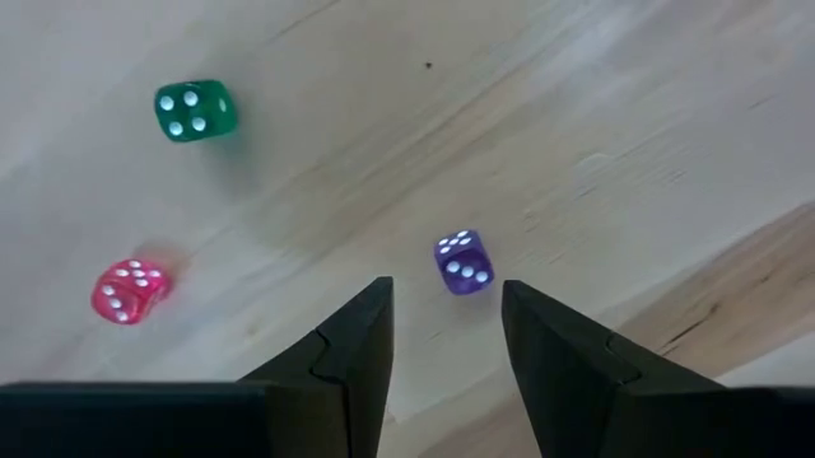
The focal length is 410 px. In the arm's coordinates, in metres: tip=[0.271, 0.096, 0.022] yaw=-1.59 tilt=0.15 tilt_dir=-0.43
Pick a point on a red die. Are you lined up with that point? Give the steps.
Red die: at (134, 285)
Going straight down, the gripper lands at: (440, 282)
Offset right in the picture ~ -0.087 m
Offset up in the picture ~ 0.002 m
Picture right, in the arm's axes = (cos(yaw), sin(yaw)) = (cos(-1.59), sin(-1.59)) = (-0.019, -1.000)
Picture up, in the arm's axes = (-sin(yaw), cos(yaw)) = (1.000, -0.019)
Move = offset right * picture right + offset up * picture up = -0.087 * (-0.019, -1.000) + 0.002 * (1.000, -0.019) = (0.004, 0.087) m
Target = tip + move = (0.271, 0.096) + (0.004, 0.087) = (0.275, 0.183) m
Distance to move = sqrt(0.004**2 + 0.087**2) = 0.087 m
Lined up (within 0.02 m)? 0.087 >= 0.02, so no
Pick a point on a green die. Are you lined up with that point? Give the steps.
Green die: at (194, 106)
Going straight down, the gripper lands at: (440, 282)
Offset right in the picture ~ -0.061 m
Offset up in the picture ~ 0.051 m
Picture right, in the arm's axes = (cos(yaw), sin(yaw)) = (cos(-1.59), sin(-1.59)) = (-0.019, -1.000)
Picture up, in the arm's axes = (-sin(yaw), cos(yaw)) = (1.000, -0.019)
Move = offset right * picture right + offset up * picture up = -0.061 * (-0.019, -1.000) + 0.051 * (1.000, -0.019) = (0.052, 0.060) m
Target = tip + move = (0.271, 0.096) + (0.052, 0.060) = (0.323, 0.156) m
Distance to move = sqrt(0.052**2 + 0.060**2) = 0.079 m
Lined up (within 0.02 m)? 0.079 >= 0.02, so no
